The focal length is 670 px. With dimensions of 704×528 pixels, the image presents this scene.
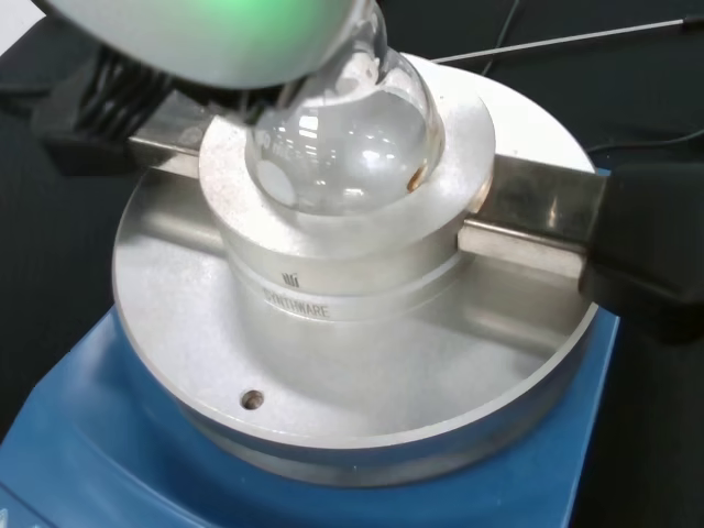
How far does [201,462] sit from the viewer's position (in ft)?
0.62

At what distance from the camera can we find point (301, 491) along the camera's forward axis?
0.18 metres

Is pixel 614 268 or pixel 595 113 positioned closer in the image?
pixel 614 268

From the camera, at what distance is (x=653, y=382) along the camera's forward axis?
251mm

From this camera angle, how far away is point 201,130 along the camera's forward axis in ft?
0.62

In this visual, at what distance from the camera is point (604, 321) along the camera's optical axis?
0.660ft

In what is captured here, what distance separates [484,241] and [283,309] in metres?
0.05

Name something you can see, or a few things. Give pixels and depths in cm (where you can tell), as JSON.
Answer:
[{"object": "clear round-bottom flask", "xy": [340, 143]}, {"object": "heater", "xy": [352, 329], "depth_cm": 17.0}]

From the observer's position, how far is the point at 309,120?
5.79 inches

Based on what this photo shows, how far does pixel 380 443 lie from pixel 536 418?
49mm

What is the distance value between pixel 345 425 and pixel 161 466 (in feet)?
0.22

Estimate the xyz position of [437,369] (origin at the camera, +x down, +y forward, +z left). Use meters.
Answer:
(0.025, 0.161, -0.020)

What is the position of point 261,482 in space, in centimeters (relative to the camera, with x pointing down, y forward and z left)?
(5.9, 18.4, 2.6)

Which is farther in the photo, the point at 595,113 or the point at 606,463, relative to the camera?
the point at 595,113

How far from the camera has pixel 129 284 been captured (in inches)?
7.37

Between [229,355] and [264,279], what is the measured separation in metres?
0.02

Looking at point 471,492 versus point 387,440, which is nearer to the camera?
point 387,440

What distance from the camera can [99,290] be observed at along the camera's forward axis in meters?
0.31
